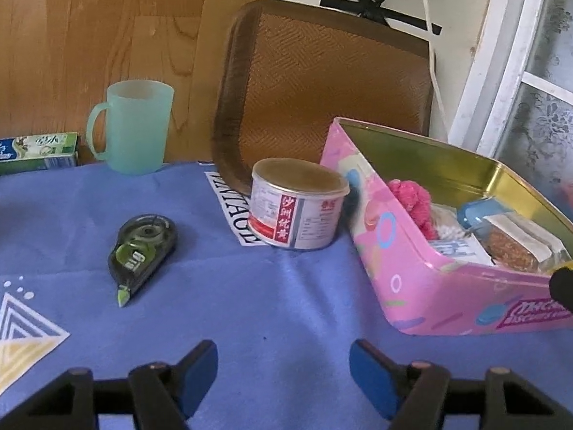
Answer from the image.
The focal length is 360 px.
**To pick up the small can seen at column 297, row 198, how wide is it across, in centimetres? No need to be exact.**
8cm

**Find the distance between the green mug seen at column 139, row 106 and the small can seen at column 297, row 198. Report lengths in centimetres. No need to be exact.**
21cm

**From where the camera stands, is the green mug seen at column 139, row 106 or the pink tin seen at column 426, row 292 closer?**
the pink tin

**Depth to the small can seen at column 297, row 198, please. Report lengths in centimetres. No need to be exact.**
28cm

